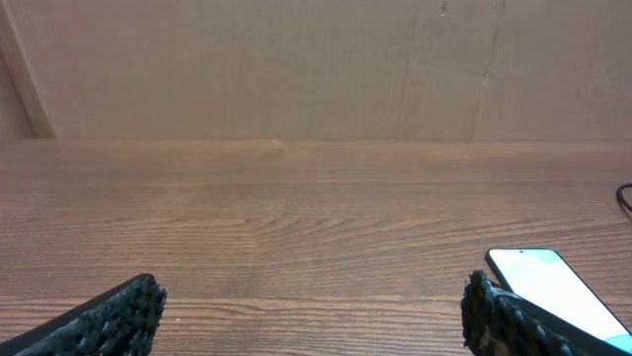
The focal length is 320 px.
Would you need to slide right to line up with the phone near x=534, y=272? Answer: yes
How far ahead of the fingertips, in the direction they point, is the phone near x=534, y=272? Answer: 17.7 centimetres
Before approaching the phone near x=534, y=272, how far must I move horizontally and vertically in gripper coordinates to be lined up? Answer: right by 22.1 centimetres, then down by 15.5 centimetres
